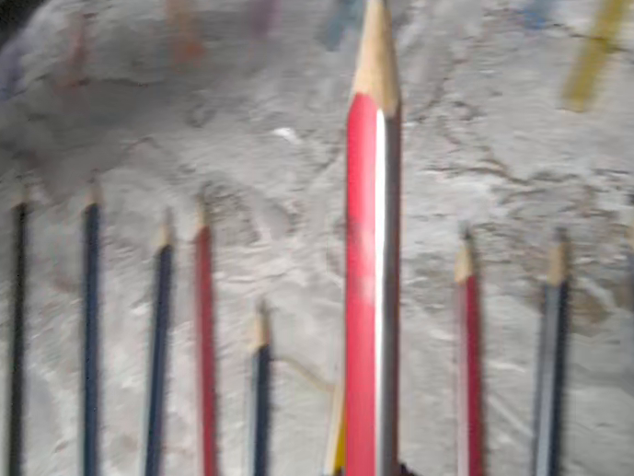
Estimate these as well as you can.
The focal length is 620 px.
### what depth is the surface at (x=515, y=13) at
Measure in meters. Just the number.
0.223

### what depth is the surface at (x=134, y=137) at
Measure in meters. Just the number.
0.309

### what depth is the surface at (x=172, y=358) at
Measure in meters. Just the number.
0.260

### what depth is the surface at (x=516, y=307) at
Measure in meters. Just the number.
0.196

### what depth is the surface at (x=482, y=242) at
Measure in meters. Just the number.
0.207

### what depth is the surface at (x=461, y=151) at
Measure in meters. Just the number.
0.220

